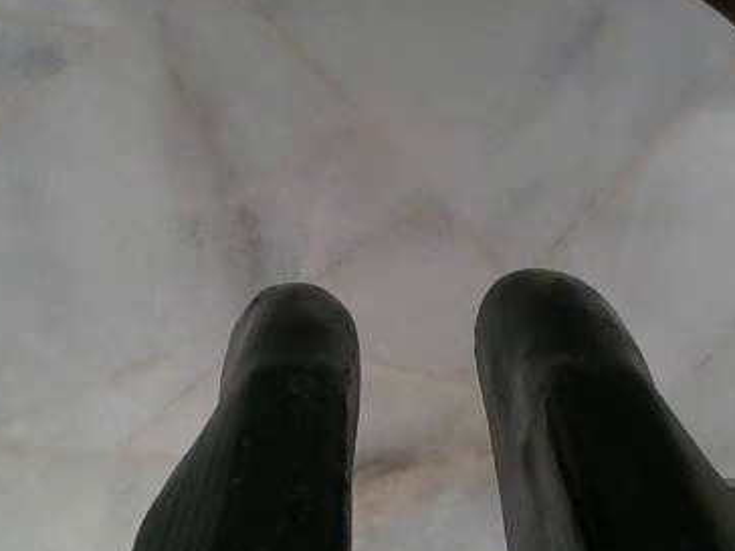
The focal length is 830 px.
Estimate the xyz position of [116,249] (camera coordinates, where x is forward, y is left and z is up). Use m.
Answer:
(0.708, 0.219, 0.023)

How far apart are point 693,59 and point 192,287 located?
47.2 centimetres

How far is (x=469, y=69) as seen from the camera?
71.6 centimetres

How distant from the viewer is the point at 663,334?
0.660 meters

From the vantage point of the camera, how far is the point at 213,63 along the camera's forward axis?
73.3 cm

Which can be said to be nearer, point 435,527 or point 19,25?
point 435,527

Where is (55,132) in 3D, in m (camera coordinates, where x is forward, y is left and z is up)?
(0.733, 0.282, 0.129)

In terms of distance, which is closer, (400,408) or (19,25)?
(400,408)

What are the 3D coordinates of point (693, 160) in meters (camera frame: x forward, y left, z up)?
(0.685, -0.272, 0.097)

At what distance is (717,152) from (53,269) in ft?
1.891

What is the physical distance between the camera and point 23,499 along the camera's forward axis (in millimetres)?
676

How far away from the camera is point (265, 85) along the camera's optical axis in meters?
0.725

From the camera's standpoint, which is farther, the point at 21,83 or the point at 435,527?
the point at 21,83

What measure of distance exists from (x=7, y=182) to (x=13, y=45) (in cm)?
13.4

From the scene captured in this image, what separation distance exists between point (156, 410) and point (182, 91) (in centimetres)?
28.2

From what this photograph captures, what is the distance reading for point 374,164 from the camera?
704 mm

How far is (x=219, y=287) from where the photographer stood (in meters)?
0.694

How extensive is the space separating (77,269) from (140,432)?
0.153m

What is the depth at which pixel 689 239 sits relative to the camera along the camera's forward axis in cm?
67.3

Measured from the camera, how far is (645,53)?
707mm

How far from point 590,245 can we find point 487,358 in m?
0.606
